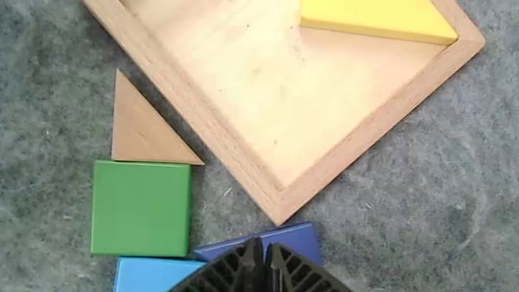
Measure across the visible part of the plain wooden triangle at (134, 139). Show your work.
True span: about 2.6 cm
Edges: (113, 159), (161, 116)
Span in pixels = sqrt((161 - 113)^2 + (159 - 116)^2) = 64 px
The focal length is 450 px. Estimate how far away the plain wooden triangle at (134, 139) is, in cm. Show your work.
Depth = focal length * true span / span in pixels = 450 * 2.6 / 64 = 18.3 cm
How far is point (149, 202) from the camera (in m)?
0.18
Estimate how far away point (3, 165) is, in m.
0.18
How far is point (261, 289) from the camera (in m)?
0.12
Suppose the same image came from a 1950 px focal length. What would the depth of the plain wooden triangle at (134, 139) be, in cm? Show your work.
Depth = focal length * true span / span in pixels = 1950 * 2.6 / 64 = 79.2 cm
